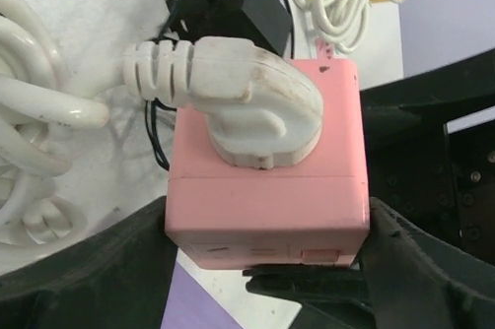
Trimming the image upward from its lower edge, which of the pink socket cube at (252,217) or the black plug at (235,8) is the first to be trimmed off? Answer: the pink socket cube
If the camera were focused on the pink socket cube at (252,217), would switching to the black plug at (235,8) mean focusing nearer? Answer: no
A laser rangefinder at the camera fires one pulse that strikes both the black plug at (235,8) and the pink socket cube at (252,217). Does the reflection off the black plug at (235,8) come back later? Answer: yes
